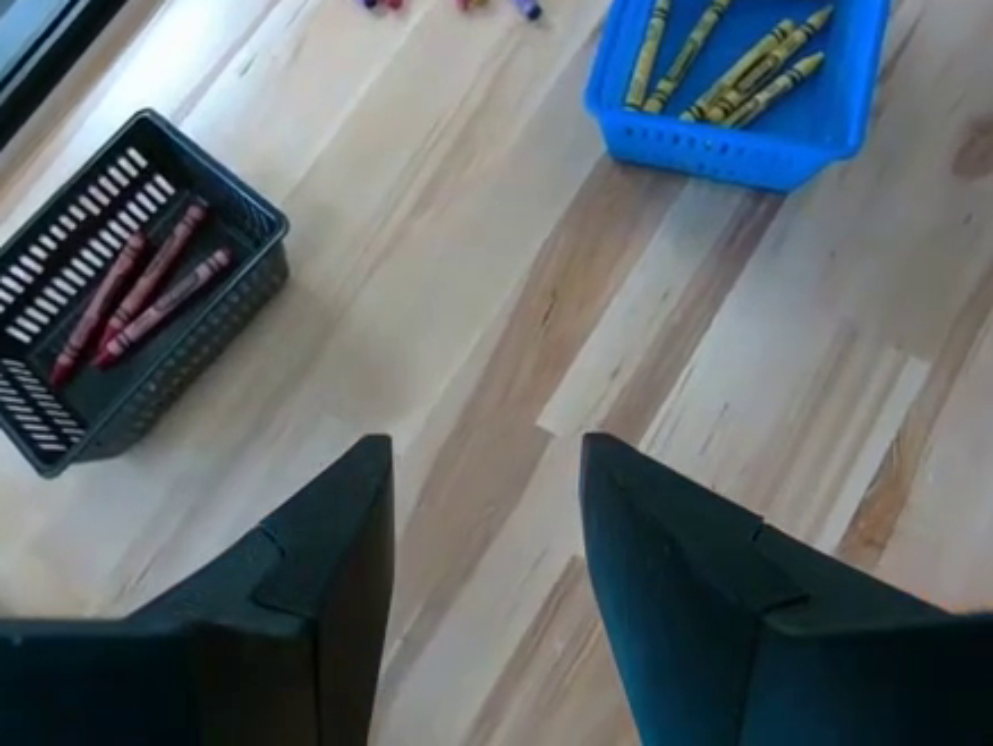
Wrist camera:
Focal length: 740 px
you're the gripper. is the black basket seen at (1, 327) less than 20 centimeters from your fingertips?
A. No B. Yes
A
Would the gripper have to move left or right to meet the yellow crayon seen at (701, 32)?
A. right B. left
A
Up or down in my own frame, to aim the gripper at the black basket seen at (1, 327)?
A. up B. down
B
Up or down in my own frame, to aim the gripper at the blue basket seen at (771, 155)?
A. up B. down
A
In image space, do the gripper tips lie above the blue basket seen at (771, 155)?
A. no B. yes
A
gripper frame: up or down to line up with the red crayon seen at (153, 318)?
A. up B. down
B
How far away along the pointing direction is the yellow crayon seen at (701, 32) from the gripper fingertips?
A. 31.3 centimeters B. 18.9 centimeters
A
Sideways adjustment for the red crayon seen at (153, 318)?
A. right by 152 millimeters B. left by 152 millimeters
B
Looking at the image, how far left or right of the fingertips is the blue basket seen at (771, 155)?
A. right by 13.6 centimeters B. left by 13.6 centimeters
A
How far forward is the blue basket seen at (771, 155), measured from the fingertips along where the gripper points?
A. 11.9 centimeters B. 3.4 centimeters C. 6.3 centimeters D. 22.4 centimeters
D
